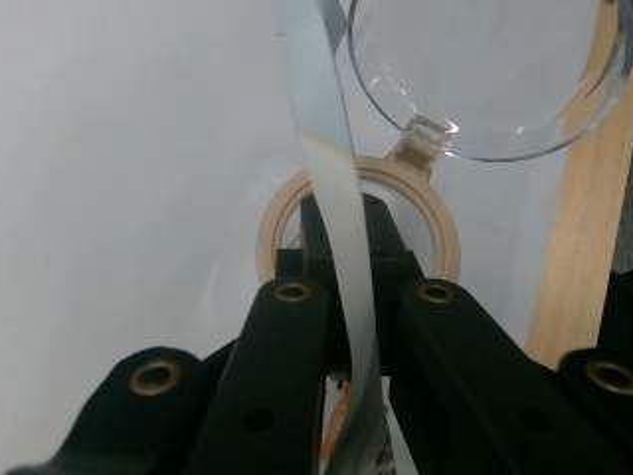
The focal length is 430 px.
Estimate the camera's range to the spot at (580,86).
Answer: It's about 123 millimeters away.
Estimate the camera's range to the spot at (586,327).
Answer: It's about 271 millimeters away.
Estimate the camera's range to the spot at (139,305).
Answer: It's about 251 millimeters away.
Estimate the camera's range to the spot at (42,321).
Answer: It's about 247 millimeters away.
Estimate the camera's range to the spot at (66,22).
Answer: It's about 295 millimeters away.
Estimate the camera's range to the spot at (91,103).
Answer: It's about 281 millimeters away.
